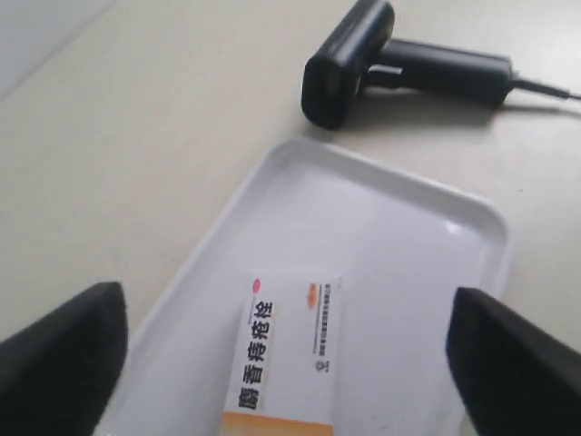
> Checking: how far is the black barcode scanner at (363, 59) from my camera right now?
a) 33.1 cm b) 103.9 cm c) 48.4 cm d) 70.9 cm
a) 33.1 cm
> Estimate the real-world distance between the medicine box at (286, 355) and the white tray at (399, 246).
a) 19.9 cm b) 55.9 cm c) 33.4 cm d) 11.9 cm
d) 11.9 cm
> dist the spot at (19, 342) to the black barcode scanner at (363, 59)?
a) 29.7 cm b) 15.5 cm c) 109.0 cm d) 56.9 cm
a) 29.7 cm
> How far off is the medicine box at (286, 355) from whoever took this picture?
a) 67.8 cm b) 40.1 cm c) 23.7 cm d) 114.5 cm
c) 23.7 cm
